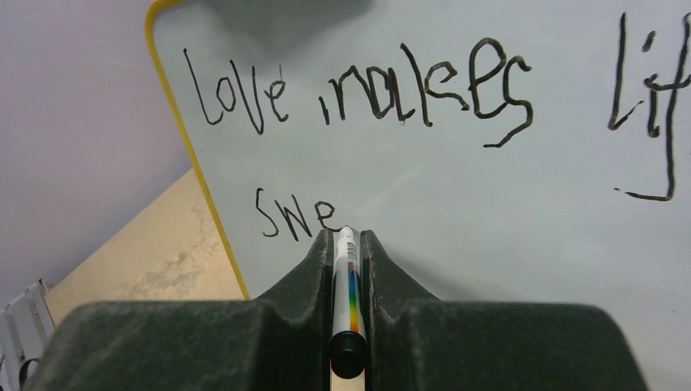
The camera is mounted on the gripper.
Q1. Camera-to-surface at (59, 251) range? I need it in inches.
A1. About 21.7 inches

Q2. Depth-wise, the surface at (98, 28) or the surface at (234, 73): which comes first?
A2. The surface at (234, 73)

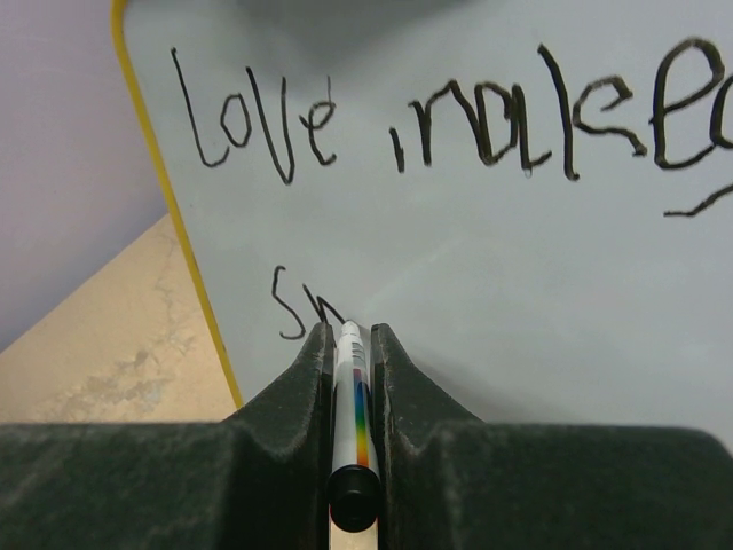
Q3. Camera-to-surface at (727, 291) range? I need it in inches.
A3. About 5.7 inches

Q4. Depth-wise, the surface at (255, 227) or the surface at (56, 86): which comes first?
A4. The surface at (255, 227)

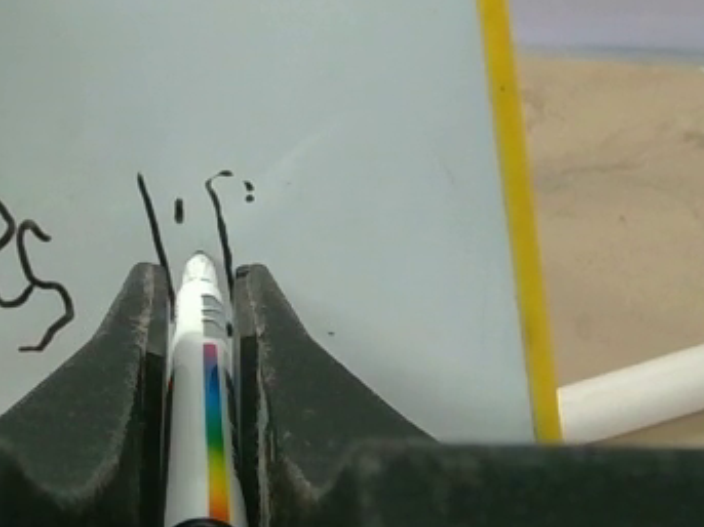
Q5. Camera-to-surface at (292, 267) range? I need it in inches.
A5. About 8.7 inches

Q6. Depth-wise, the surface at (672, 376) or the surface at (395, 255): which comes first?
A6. The surface at (395, 255)

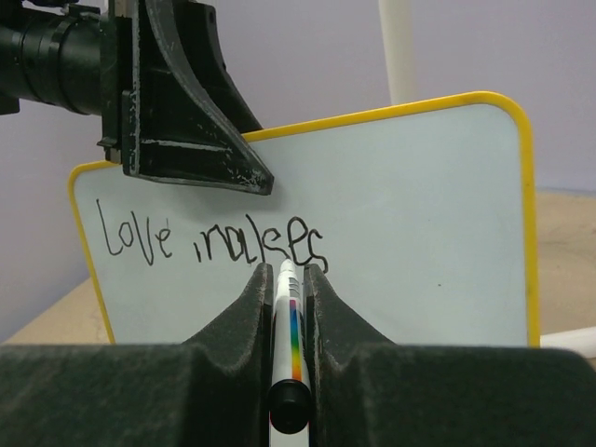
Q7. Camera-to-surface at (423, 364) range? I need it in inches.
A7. About 1.3 inches

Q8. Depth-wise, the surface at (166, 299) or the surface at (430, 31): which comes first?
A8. The surface at (166, 299)

